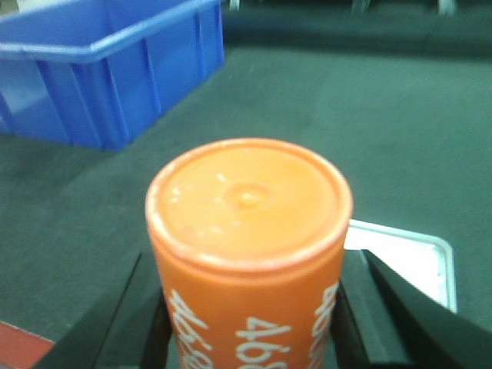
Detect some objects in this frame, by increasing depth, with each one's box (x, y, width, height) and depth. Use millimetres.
1. white tray: [345, 220, 112, 93]; 399 mm
2. blue plastic bin: [0, 0, 224, 150]; 537 mm

